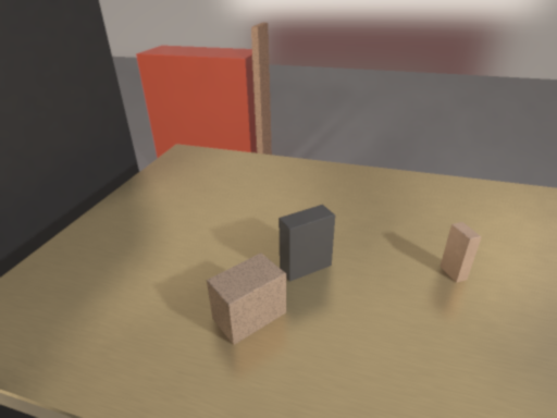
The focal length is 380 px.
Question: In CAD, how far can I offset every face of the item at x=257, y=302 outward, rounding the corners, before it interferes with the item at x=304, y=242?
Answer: About 0.036 m.

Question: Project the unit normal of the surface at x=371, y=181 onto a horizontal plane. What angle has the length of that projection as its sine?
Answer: About 0 degrees.

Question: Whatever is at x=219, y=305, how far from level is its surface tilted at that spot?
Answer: About 90 degrees.

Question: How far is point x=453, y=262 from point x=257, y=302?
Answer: About 0.257 m.

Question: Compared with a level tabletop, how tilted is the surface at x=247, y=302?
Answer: About 89 degrees.

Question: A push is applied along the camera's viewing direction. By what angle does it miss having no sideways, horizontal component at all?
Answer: About 57 degrees.

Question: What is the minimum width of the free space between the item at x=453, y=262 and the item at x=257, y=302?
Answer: About 0.219 m.

